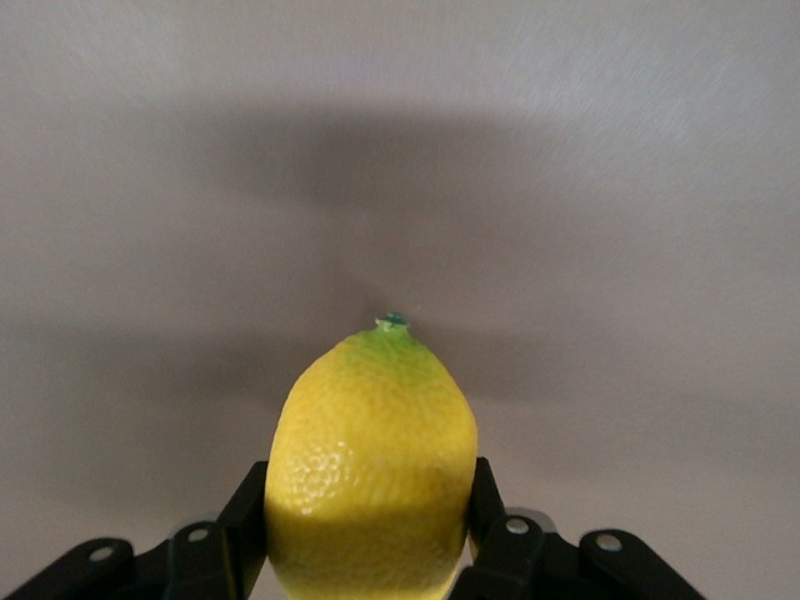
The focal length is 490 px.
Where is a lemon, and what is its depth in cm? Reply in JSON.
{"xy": [370, 469], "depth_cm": 11.5}
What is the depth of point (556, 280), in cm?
19.5
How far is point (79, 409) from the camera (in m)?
0.252
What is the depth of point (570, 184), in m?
0.182
